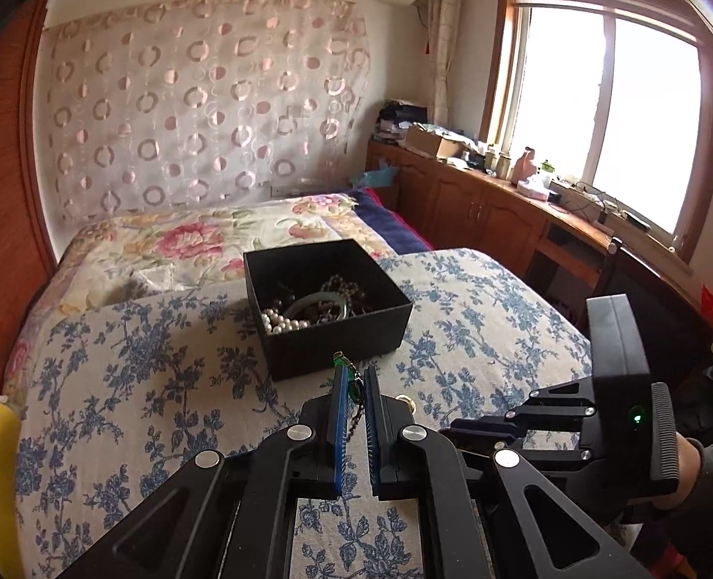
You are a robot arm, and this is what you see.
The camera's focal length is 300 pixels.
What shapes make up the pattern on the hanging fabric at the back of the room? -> Rings and dots
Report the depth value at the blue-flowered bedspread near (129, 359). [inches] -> 8.8 inches.
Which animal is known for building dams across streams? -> The beaver
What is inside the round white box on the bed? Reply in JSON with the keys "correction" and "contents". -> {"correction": "The box on the bed is square and black, not round and white.", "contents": "jewellery, including beads and a bangle"}
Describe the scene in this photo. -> This is a bedroom where a gripper is being held over a bed, with an open container of jewellery in front of it. Long wooden cabinets with assorted items on top run along the wall beneath a bright window. A patterned curtain or sheet covers the wall behind the bed.
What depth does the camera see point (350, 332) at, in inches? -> 9.4 inches.
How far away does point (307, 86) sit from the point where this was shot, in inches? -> 65.8 inches.
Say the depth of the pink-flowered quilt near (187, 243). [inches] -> 38.6 inches.
